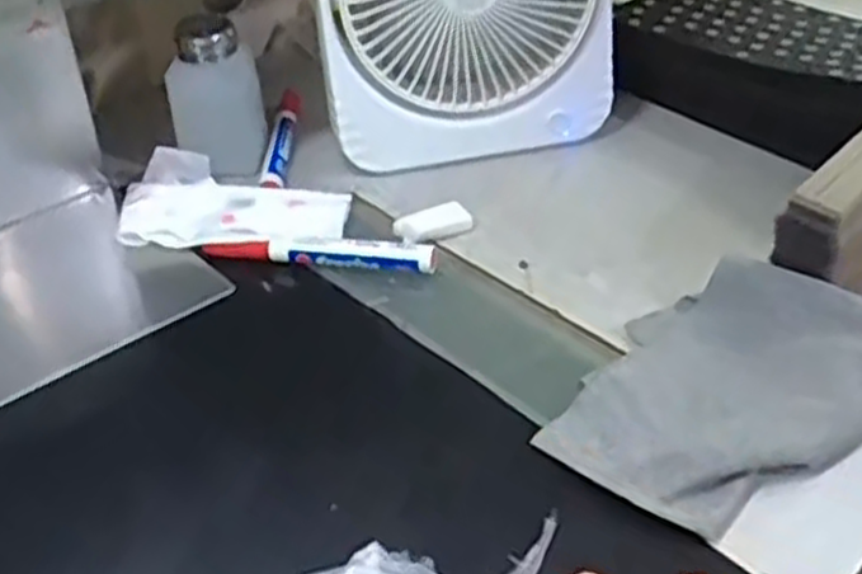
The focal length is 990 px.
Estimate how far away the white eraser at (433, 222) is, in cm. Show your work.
Edges: (394, 236), (470, 213)
Real size ≈ 4.9 cm
Apparent size = √((470 − 394)² + (236 − 213)²) = 79 px
Depth = focal length × real size ÷ apparent size = 990 × 4.9 ÷ 79 = 61.4 cm
